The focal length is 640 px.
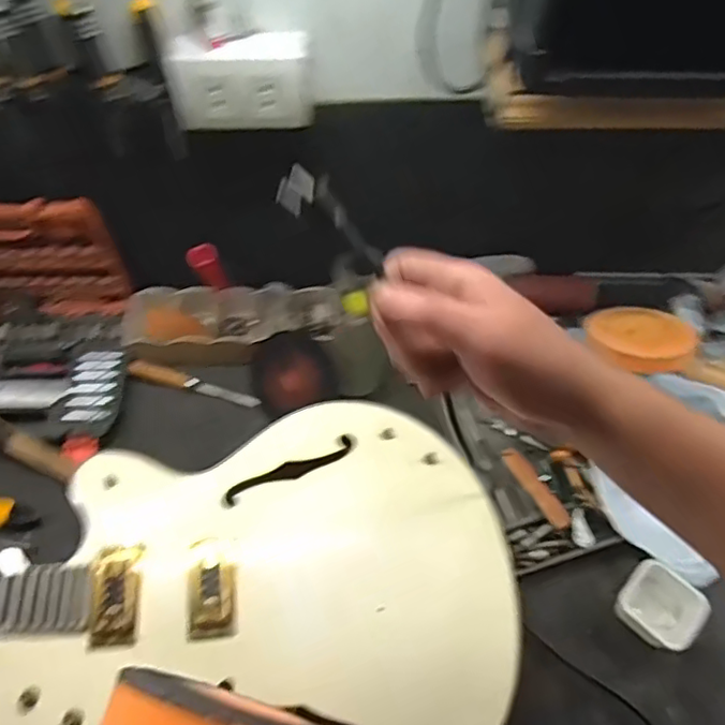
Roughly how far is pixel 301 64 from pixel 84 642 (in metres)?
0.571

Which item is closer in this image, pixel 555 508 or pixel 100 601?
pixel 100 601

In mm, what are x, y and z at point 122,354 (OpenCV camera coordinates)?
(-322, -11, 858)

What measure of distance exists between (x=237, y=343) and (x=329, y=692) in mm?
430

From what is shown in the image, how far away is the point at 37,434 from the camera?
78.3cm

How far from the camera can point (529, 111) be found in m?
0.545

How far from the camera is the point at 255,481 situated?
26.97 inches

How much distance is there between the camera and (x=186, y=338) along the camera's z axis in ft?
2.714

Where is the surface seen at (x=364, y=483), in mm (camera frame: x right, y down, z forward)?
(2, 129, 684)

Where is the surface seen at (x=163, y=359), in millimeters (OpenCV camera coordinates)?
(-260, -4, 834)

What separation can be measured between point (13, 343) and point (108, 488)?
0.341m

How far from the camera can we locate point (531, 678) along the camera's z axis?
2.242 ft

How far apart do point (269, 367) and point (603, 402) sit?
538 mm

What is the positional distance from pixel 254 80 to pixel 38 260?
42.2cm

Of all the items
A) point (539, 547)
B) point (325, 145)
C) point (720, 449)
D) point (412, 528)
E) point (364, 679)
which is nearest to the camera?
point (720, 449)

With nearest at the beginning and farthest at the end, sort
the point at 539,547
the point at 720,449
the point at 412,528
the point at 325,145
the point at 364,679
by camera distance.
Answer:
the point at 720,449 → the point at 364,679 → the point at 412,528 → the point at 539,547 → the point at 325,145

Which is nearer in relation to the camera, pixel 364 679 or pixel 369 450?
pixel 364 679

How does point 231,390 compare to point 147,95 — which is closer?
point 147,95

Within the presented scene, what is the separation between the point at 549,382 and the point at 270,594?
387mm

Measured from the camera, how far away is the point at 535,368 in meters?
0.353

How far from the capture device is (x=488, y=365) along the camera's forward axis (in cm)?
35.3

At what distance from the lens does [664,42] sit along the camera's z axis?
536 millimetres

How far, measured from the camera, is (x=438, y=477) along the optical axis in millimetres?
693
